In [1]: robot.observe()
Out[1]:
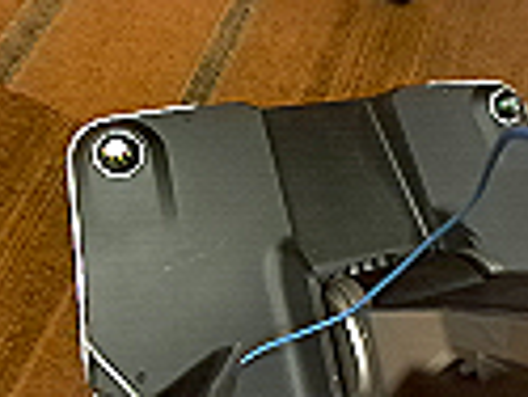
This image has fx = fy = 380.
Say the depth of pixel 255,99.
It's 0.786 meters away.
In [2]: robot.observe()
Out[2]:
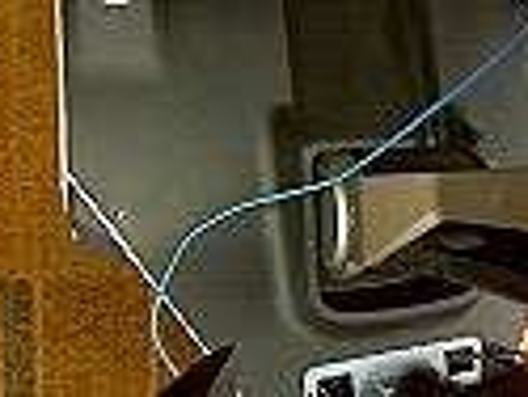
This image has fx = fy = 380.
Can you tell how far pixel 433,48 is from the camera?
Close to 0.471 meters.
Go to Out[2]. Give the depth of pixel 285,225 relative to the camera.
Around 0.386 meters.
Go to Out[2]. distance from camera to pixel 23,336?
Maybe 0.647 meters.
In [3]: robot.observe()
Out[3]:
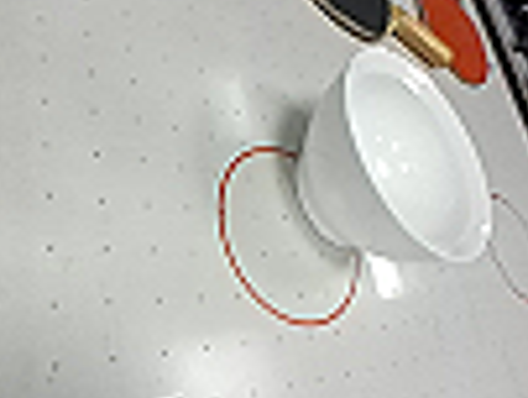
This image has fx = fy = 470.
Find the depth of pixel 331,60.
It's roughly 0.462 meters from the lens.
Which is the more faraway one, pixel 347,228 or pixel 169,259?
Pixel 347,228 is the farther one.
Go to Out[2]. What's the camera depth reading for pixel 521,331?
I'd estimate 0.444 meters.
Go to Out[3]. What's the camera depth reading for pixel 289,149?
It's roughly 0.364 meters from the lens.
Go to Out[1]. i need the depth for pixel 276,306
It's about 0.410 meters away.
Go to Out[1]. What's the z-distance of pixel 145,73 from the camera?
I'd estimate 0.769 meters.
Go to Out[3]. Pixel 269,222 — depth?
The depth is 0.322 meters.
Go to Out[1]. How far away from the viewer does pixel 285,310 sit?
About 0.408 meters from the camera.
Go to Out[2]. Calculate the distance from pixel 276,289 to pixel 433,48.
Estimated: 0.356 meters.
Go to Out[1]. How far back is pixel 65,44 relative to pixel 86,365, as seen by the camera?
By about 0.378 meters.
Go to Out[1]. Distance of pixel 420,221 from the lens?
The camera is 0.502 meters from pixel 420,221.
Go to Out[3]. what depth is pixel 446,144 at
0.385 meters from the camera.
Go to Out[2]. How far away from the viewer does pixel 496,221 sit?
Depth: 0.203 meters.
